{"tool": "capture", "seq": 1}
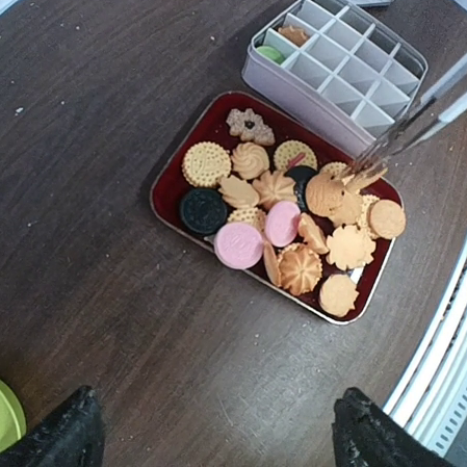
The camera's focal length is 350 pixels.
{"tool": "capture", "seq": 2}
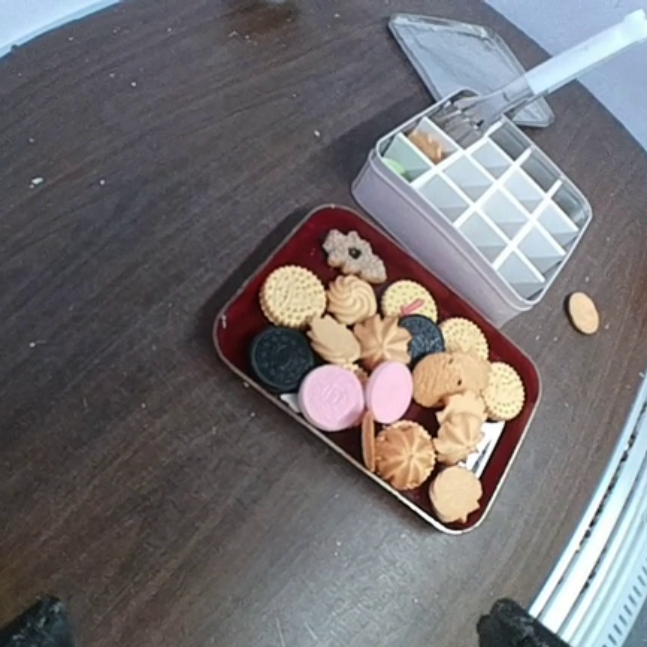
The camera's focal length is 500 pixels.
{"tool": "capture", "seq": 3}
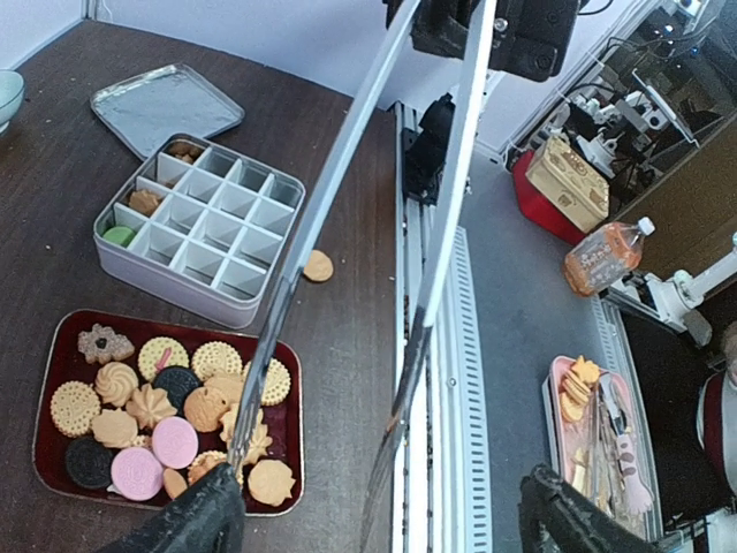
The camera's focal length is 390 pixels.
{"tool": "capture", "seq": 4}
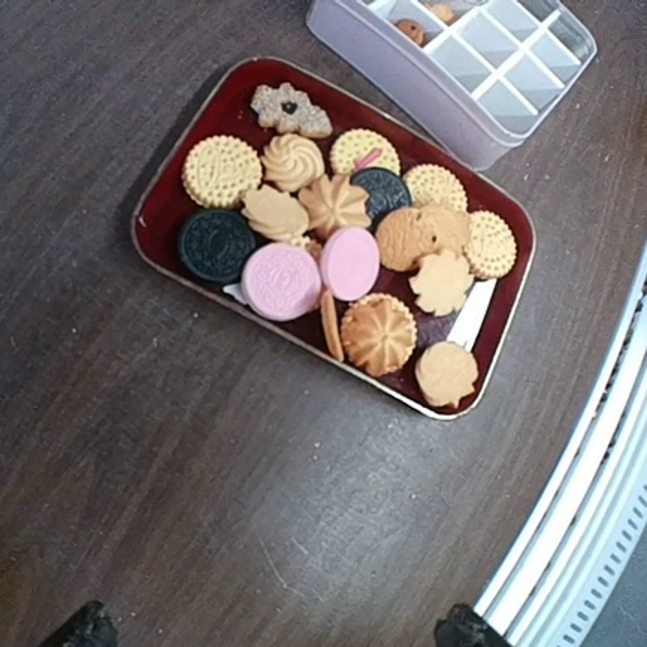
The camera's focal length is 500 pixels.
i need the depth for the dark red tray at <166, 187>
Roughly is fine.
Somewhere near 28 cm.
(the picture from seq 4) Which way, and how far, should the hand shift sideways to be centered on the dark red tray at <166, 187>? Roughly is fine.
My estimate is 7 cm to the left.
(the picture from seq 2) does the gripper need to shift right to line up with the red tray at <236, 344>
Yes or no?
no
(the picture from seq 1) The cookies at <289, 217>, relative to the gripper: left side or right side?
Pretty sure it's right.
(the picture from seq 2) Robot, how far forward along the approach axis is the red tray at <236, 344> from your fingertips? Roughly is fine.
Approx. 26 cm.
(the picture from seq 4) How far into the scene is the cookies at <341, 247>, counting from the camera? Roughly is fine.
Roughly 28 cm from the viewpoint.
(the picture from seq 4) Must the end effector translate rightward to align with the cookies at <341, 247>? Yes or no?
yes
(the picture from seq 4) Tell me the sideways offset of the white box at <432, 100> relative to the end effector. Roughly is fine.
Probably 10 cm to the right.
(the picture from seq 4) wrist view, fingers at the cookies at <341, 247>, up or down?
Head up to aim at the cookies at <341, 247>.
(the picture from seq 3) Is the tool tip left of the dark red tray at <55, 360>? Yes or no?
no
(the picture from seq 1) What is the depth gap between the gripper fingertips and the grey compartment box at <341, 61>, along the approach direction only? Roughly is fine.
Looks like 35 cm.
